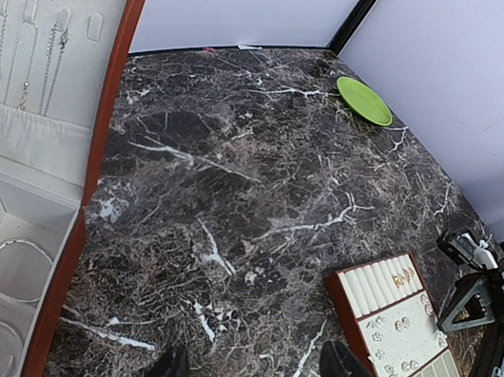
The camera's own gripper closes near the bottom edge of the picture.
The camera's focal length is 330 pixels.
Give me the side offset to the box near x=44, y=26, measured from the fingertips.
A. 13.8 cm right
B. 13.8 cm left
B. 13.8 cm left
How much up-down offset separates the box near x=44, y=26 from the TCP's approach line in the tool frame?
A. 11.5 cm down
B. 11.5 cm up
B. 11.5 cm up
What advance is still needed to bring the fingertips level with the box near x=44, y=26?
A. 8.1 cm
B. 13.3 cm
B. 13.3 cm
